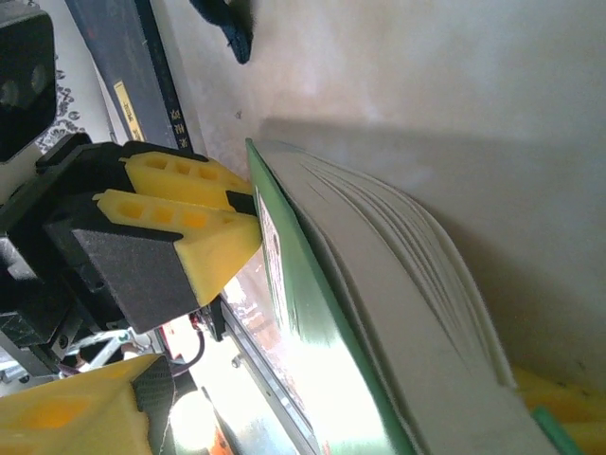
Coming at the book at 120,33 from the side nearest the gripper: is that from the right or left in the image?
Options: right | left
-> right
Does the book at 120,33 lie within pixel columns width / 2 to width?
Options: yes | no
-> no
